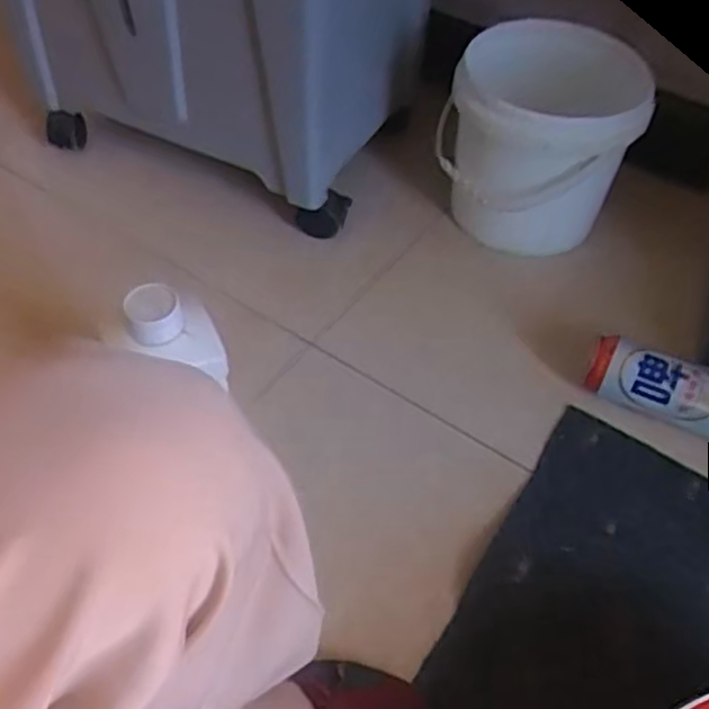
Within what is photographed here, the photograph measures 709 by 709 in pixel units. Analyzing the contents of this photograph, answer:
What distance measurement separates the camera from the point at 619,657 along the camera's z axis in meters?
0.631

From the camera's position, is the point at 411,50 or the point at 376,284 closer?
the point at 376,284

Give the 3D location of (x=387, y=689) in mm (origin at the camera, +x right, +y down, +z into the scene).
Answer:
(26, 262, 594)

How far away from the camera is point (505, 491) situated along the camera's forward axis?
724 mm

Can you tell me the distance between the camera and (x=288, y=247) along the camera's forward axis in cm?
97.1

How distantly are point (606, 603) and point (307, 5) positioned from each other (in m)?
0.691

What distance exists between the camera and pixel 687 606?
2.152 ft

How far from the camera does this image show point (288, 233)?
0.969 m

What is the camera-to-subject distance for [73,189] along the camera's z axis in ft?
3.410

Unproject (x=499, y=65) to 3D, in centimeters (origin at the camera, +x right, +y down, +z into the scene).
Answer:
(17.7, -35.2, 92.7)

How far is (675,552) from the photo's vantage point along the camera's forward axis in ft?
2.263

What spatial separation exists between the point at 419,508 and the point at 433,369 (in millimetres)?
226

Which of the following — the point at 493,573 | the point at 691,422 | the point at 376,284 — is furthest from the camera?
the point at 376,284

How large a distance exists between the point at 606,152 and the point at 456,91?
0.191 metres

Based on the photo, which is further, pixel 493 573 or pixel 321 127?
pixel 321 127

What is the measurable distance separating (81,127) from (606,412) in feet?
2.514

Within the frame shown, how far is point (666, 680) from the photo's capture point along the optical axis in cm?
61.6

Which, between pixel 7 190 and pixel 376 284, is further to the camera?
pixel 7 190

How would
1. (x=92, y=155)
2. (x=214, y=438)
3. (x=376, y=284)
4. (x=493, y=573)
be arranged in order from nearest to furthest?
(x=214, y=438), (x=493, y=573), (x=376, y=284), (x=92, y=155)

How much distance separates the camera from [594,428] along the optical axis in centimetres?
77.1

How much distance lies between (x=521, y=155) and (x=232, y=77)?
1.463ft

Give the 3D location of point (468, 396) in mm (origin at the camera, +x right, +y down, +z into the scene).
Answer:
(140, 52, 927)

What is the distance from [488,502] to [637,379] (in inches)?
7.81
